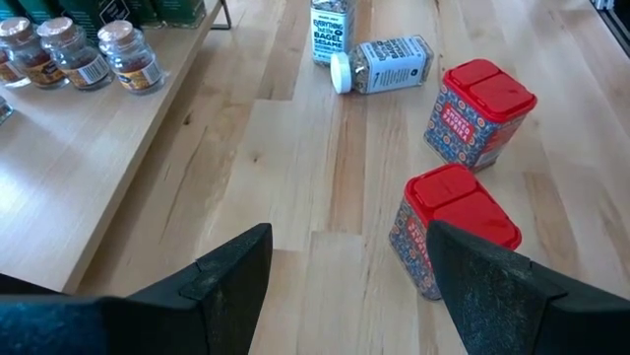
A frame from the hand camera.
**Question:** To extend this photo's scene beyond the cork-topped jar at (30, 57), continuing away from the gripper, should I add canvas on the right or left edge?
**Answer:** left

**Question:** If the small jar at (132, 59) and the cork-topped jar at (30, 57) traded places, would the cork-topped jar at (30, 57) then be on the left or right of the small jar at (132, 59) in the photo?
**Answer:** right

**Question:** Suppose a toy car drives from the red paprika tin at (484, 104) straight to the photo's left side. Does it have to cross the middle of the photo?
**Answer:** yes

